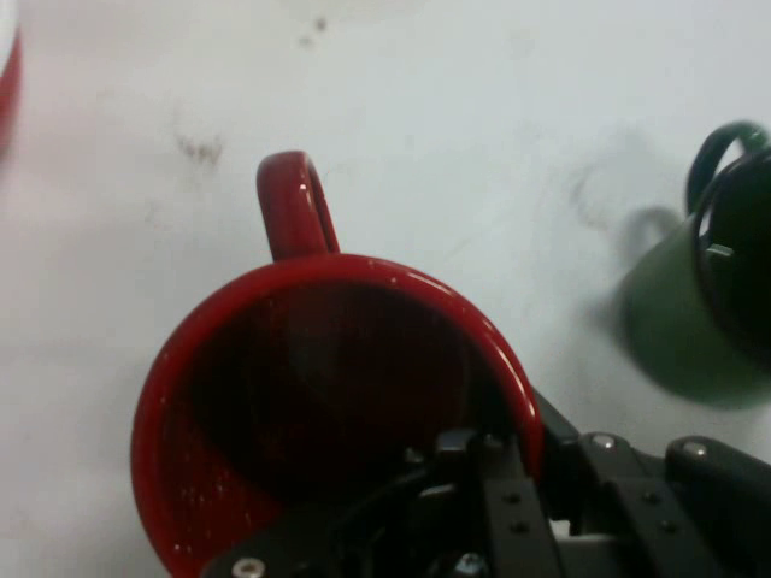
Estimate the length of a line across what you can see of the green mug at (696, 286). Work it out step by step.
True size: about 9.6 cm
Endpoints: (696, 155), (696, 395)
Size in pixels = 395 - 155 = 240 px
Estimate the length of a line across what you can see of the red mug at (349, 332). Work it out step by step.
True size: about 6.9 cm
Endpoints: (143, 392), (464, 299)
Size in pixels = sqrt((464 - 143)^2 + (392 - 299)^2) = 334 px
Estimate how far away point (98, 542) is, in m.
0.266
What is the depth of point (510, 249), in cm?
31.5
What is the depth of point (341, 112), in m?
0.328
